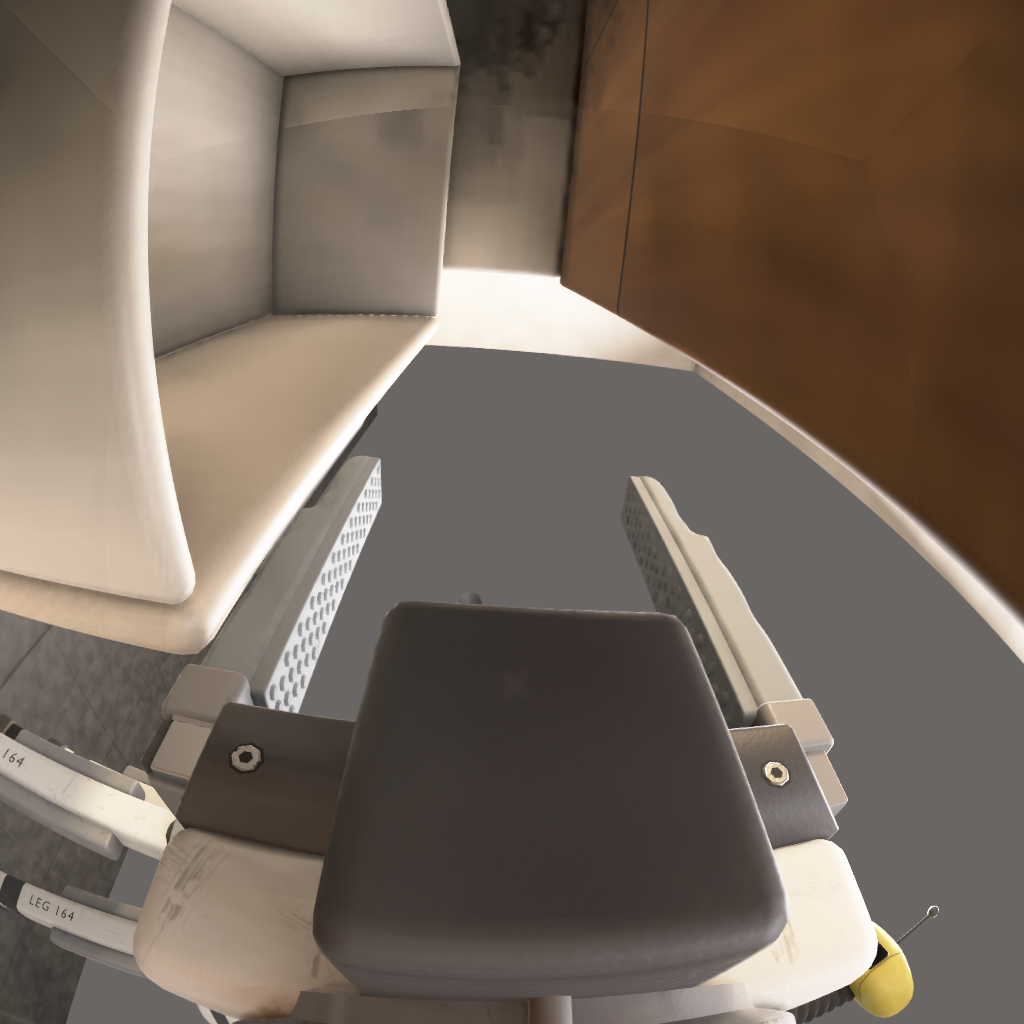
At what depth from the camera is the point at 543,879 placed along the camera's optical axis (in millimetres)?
26

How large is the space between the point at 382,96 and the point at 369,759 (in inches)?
10.14

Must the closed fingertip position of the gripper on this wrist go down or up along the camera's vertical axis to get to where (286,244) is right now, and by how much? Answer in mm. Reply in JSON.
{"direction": "up", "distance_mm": 121}

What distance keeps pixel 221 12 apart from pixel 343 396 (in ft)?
0.509

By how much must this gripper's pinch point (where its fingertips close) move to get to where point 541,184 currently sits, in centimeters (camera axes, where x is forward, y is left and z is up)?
(6.4, -1.8, 16.3)

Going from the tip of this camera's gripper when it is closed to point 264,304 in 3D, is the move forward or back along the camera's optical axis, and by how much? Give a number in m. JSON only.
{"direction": "forward", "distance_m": 0.046}

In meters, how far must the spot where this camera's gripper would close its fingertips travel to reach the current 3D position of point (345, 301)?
0.134

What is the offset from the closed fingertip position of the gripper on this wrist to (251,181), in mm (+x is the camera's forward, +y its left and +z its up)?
(5, 110, 136)

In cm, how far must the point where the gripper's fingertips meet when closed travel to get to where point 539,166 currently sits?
18.2

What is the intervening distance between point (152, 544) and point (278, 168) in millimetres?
239

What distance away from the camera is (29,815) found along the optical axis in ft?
0.942

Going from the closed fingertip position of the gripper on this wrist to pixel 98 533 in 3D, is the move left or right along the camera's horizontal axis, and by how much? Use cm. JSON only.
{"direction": "left", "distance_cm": 3.6}

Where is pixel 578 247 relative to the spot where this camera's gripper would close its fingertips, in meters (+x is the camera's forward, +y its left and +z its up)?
(0.035, -0.031, 0.107)

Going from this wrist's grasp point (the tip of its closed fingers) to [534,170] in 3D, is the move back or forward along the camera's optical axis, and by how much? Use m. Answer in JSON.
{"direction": "forward", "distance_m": 0.060}

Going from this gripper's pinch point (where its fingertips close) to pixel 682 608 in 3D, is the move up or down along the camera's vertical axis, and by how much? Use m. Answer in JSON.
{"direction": "down", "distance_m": 0.030}

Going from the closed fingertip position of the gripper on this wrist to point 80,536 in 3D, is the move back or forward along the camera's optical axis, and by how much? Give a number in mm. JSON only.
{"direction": "back", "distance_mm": 131}

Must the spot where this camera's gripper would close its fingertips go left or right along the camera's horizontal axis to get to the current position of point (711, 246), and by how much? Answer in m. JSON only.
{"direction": "right", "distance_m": 0.034}

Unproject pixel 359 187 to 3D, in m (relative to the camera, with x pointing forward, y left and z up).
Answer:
(0.199, 0.070, 0.150)

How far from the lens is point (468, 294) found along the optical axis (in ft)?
11.434

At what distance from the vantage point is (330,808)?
49 mm
